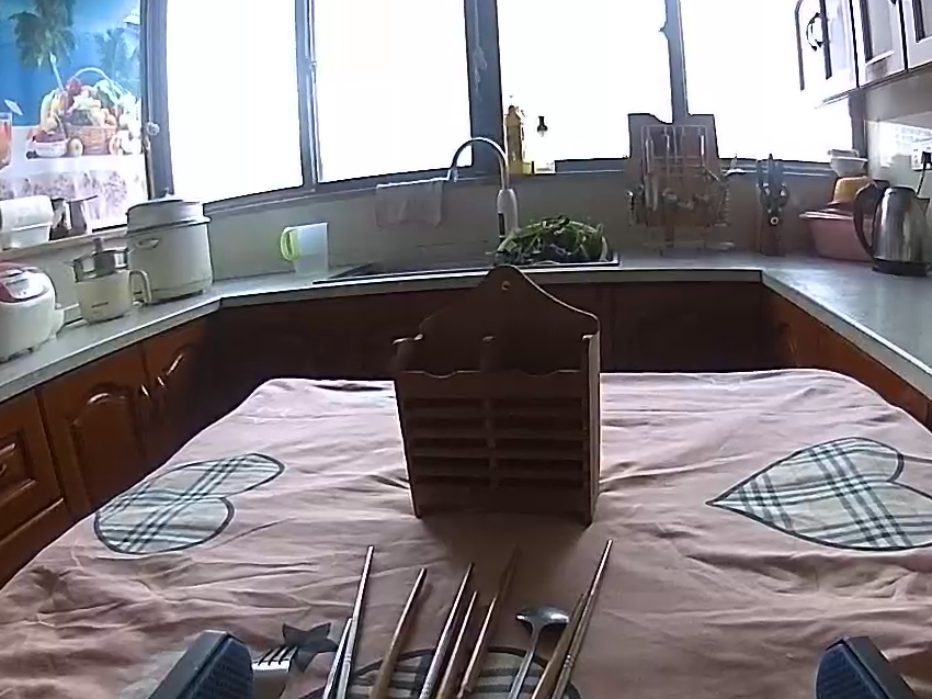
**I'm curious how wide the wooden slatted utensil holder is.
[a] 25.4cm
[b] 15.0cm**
b

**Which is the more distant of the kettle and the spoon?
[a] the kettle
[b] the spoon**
a

